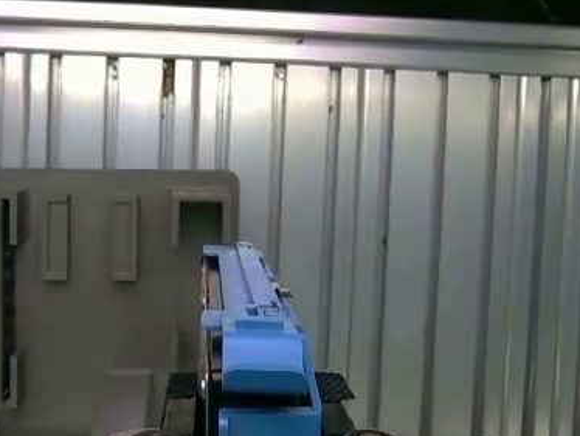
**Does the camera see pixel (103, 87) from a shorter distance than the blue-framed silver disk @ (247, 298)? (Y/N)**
N

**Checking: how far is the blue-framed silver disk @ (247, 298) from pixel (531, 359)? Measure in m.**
approximately 0.383 m

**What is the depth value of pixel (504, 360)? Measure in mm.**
approximately 495 mm

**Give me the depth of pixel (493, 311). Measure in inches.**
approximately 19.2 in

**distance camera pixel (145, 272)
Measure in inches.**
approximately 16.8 in

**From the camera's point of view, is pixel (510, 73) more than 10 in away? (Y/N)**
Y

